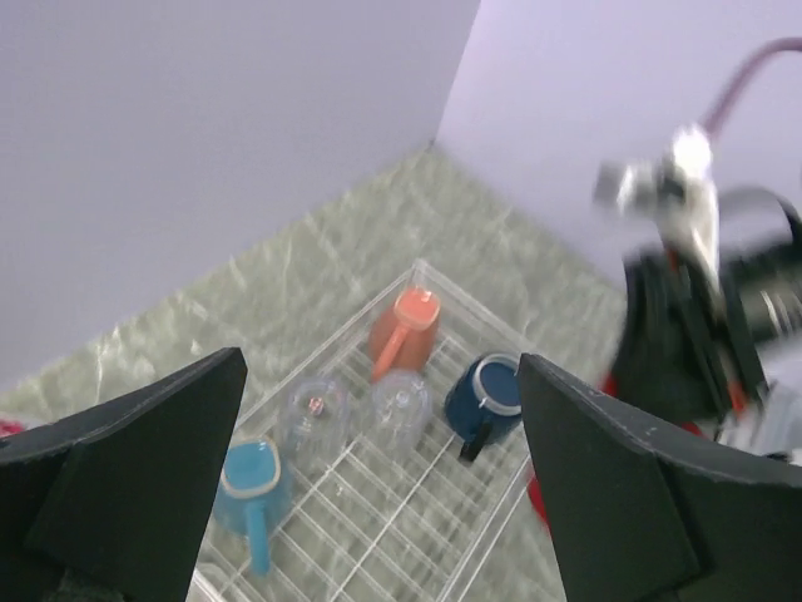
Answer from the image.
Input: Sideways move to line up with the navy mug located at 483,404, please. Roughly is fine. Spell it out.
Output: ninety-five millimetres right
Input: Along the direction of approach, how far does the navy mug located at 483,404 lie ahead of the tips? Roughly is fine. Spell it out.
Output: one hundred seventy-six millimetres
